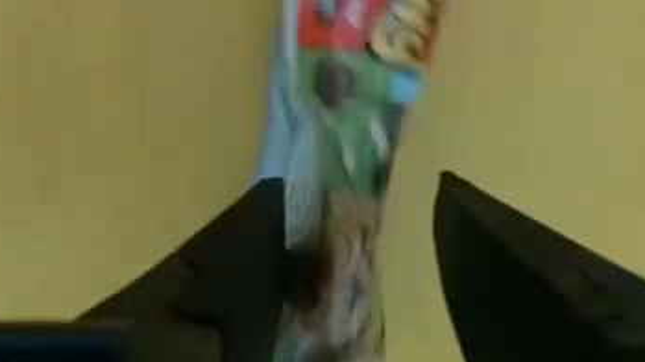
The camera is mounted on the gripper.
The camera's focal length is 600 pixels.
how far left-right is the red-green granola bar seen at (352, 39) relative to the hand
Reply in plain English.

0.3cm left to line up with the red-green granola bar seen at (352, 39).

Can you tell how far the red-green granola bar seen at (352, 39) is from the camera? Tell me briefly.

8.7cm.

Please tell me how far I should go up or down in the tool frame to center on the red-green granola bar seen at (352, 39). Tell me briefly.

Moving 3.3cm up aligns it.

